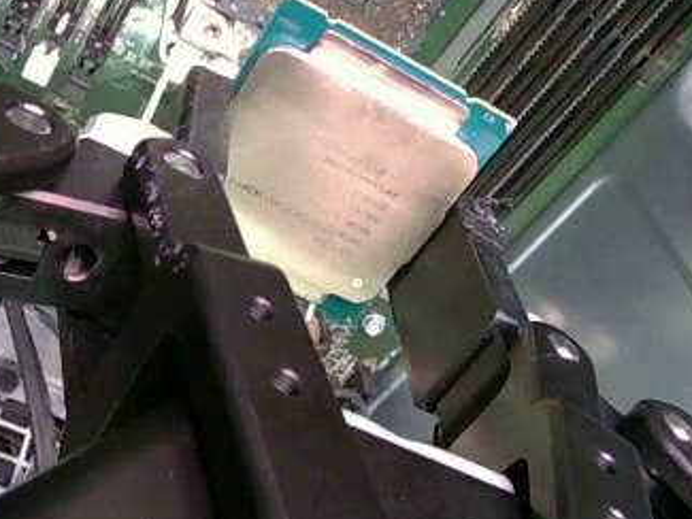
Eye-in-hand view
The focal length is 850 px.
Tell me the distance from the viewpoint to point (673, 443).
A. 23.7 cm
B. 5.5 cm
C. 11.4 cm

C. 11.4 cm

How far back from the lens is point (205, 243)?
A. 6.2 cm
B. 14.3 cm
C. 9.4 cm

C. 9.4 cm

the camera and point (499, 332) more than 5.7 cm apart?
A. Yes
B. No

A. Yes

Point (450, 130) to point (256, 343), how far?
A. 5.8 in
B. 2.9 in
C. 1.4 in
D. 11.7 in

B. 2.9 in

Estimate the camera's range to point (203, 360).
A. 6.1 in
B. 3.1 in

B. 3.1 in

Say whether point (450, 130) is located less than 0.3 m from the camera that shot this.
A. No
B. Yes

B. Yes

